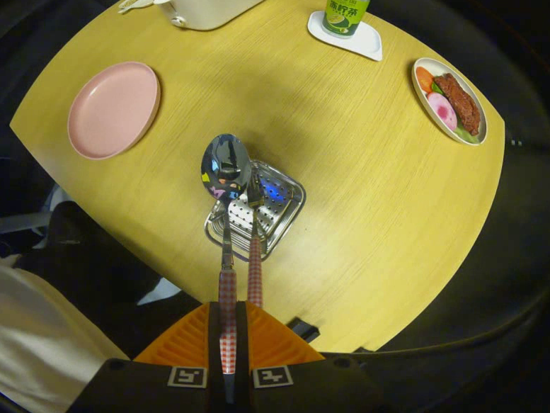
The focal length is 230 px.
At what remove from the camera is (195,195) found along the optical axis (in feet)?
1.056

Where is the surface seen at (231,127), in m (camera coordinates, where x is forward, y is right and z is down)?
(0.315, -0.058, -0.133)

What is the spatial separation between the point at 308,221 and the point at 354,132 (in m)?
0.165

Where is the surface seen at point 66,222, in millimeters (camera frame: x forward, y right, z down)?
(564, -711, 54)

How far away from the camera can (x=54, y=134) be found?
304 millimetres

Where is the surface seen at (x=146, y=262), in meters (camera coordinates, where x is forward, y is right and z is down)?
(0.328, -0.207, 0.106)

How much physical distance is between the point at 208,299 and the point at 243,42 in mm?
504

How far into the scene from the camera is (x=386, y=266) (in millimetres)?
326

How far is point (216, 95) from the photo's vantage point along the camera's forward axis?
1.021ft

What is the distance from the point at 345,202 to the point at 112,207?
37.1cm

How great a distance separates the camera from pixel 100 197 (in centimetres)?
31.9

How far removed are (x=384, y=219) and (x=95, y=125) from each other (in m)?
0.523

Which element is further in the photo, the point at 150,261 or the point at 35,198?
the point at 35,198

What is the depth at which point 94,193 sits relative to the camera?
31.8 centimetres

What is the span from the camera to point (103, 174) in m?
0.317

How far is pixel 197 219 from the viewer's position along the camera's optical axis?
0.324 m

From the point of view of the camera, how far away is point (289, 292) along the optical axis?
1.072ft

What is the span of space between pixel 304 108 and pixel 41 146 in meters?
0.561

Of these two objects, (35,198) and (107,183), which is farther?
(35,198)

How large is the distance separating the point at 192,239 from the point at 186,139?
174 millimetres
